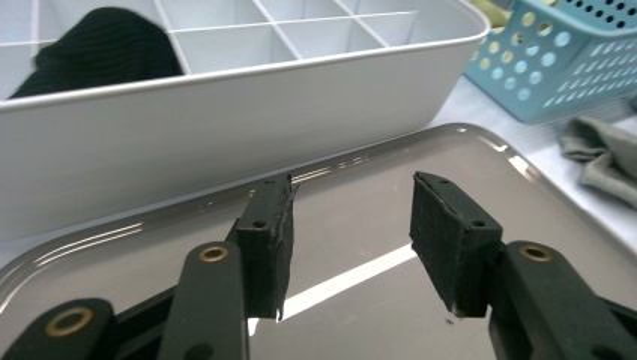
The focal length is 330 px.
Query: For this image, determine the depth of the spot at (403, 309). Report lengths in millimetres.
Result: It's 157 mm away.
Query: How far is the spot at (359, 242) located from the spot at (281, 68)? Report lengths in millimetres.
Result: 98 mm or so.
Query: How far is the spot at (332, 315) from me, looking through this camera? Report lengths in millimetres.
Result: Maybe 151 mm.
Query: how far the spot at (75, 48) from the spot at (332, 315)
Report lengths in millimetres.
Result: Around 171 mm, point to point.
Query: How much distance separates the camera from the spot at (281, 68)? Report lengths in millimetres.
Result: The depth is 138 mm.
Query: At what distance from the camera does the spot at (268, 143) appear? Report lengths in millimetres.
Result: About 173 mm from the camera.
